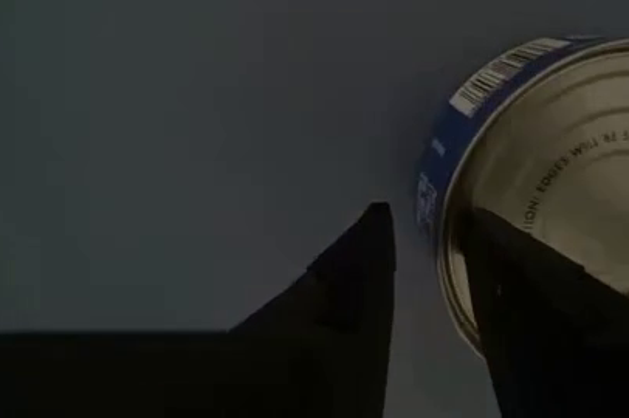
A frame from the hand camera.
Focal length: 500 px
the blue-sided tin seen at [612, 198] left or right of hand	right
